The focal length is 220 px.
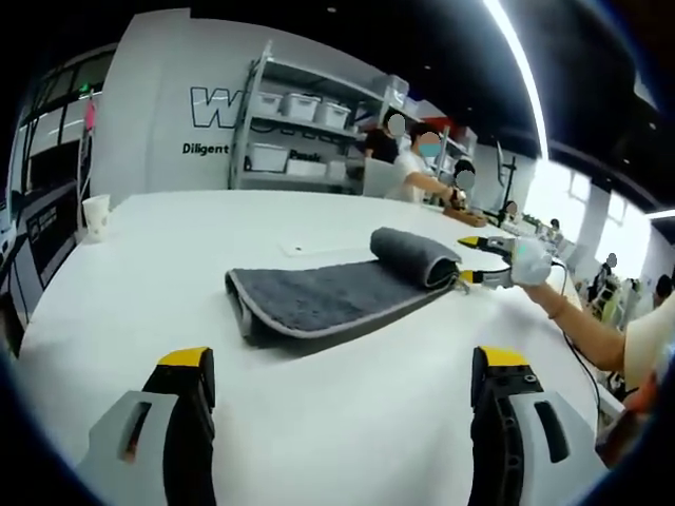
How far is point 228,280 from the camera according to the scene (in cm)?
23.4

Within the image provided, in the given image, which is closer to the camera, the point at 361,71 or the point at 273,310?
the point at 273,310

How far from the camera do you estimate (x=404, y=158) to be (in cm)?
149.7

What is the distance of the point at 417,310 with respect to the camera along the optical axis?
29.6 centimetres

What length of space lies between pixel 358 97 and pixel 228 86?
1549mm

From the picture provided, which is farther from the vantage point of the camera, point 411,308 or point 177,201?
point 177,201

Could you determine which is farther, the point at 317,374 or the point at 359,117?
the point at 359,117

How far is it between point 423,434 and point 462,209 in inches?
59.05

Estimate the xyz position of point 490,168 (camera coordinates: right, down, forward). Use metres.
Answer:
(3.685, -2.094, 4.350)

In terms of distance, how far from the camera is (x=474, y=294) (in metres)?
0.372

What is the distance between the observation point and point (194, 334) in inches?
6.87

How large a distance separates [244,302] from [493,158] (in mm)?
6091

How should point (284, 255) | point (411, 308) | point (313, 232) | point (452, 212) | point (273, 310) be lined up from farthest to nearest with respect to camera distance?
point (452, 212)
point (313, 232)
point (284, 255)
point (411, 308)
point (273, 310)

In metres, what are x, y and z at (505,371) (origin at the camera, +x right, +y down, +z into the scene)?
(0.075, 0.054, 0.070)

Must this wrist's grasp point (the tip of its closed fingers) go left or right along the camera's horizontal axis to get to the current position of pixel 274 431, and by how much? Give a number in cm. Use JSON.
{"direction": "left", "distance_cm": 4.5}

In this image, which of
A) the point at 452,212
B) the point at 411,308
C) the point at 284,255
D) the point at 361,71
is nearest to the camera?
the point at 411,308

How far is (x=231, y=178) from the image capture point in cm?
212.3

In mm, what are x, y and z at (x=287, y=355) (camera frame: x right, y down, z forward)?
(-50, 95, 187)

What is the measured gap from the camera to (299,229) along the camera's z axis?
20.32 inches

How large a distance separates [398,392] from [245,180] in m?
2.526

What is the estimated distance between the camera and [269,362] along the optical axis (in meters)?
0.175

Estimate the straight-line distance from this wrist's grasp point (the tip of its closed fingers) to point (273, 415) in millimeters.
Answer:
85

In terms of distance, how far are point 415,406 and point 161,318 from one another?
26.4 centimetres

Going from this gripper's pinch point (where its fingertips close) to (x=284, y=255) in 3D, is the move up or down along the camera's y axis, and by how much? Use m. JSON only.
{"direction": "up", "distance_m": 0.046}

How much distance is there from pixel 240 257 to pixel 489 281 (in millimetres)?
445

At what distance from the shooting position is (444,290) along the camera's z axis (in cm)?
36.6

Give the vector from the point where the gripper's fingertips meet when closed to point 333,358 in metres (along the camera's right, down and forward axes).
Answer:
(-0.005, 0.050, 0.071)
